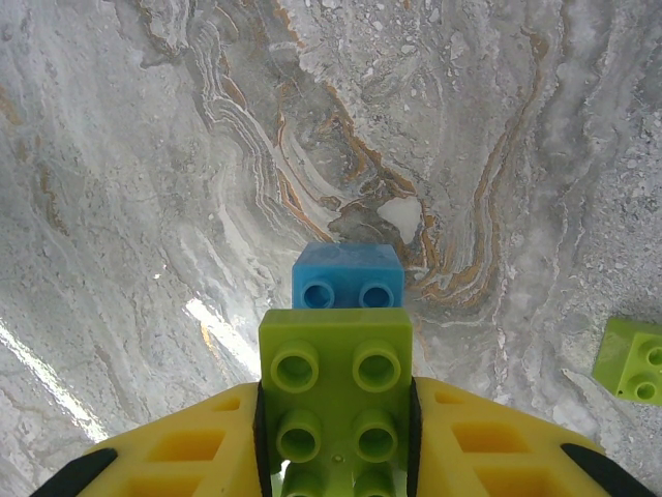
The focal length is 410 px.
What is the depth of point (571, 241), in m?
0.184
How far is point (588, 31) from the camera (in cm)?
16.7
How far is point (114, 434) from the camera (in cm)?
21.6
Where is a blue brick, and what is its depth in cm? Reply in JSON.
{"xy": [334, 274], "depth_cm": 11.2}
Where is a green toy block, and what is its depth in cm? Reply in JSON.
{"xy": [628, 364], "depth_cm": 17.3}
